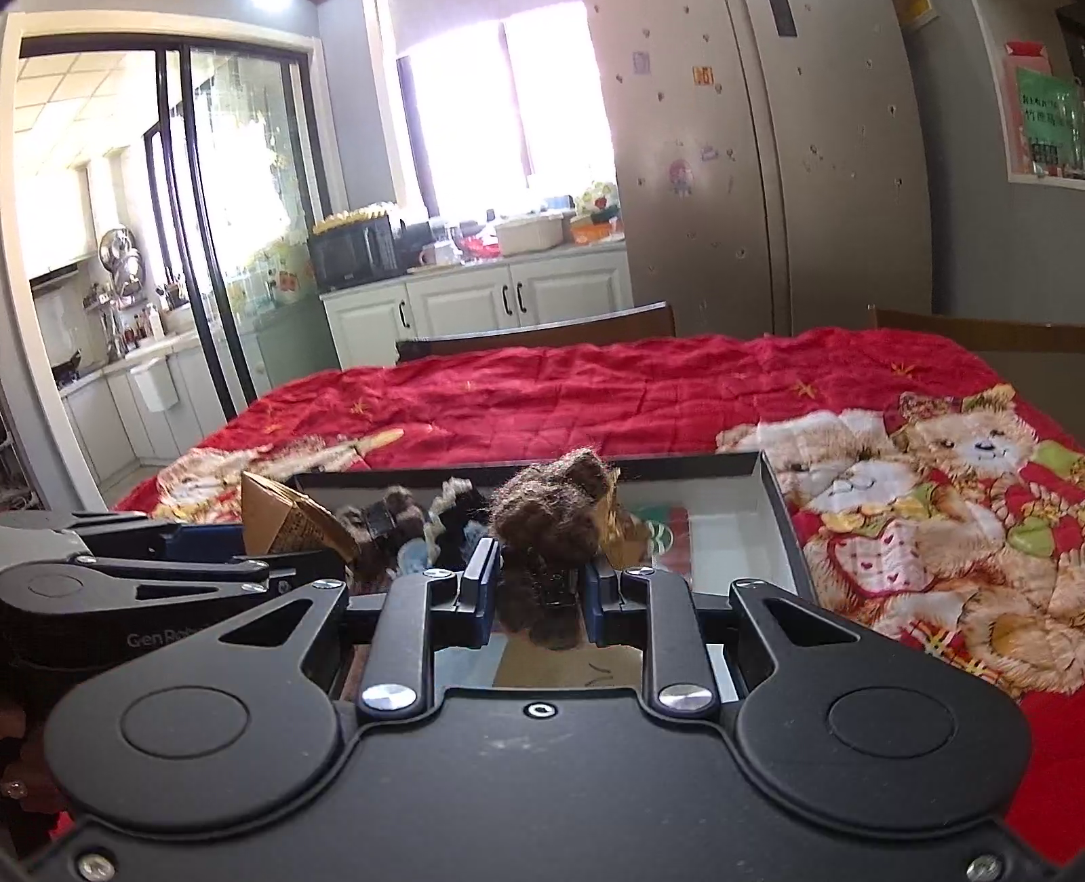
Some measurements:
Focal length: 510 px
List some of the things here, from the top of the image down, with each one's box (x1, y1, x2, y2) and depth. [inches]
- black microwave: [309, 216, 406, 292], 77.4 in
- orange basket: [572, 223, 612, 245], 72.3 in
- white mug: [420, 239, 460, 266], 77.6 in
- white cabinet: [511, 251, 633, 326], 70.4 in
- white cabinet: [407, 267, 519, 337], 75.1 in
- white cabinet: [324, 284, 417, 369], 81.8 in
- wooden chair: [397, 303, 676, 364], 27.8 in
- white cabinet: [170, 347, 226, 440], 88.6 in
- white cabinet: [164, 356, 203, 455], 97.3 in
- white cabinet: [107, 372, 155, 461], 102.6 in
- white cabinet: [122, 372, 180, 463], 104.8 in
- black shallow box: [289, 453, 815, 601], 10.7 in
- brown cardboard piece: [241, 472, 356, 564], 7.2 in
- brown cardboard piece: [493, 635, 642, 689], 8.0 in

